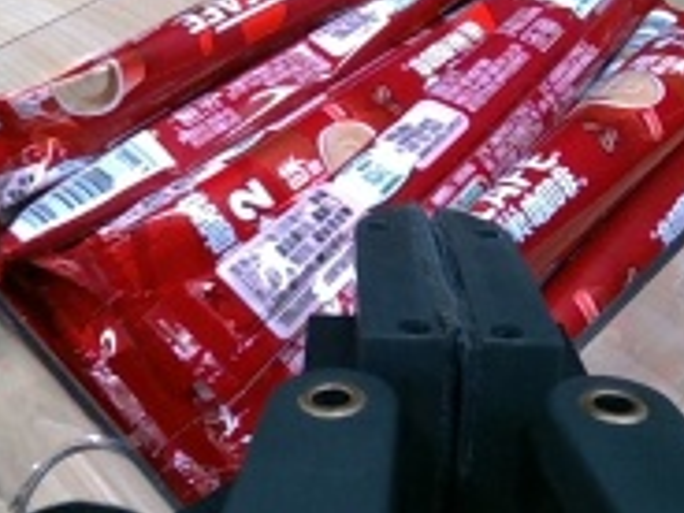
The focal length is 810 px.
| the spot at (555,210) z distance from camera | 12 centimetres |
| camera range to the spot at (392,124) | 14 centimetres |
| the spot at (13,139) / the spot at (206,302) distance | 7 centimetres |
| depth order the spot at (206,302) vs the spot at (13,139) - farther | the spot at (13,139) |
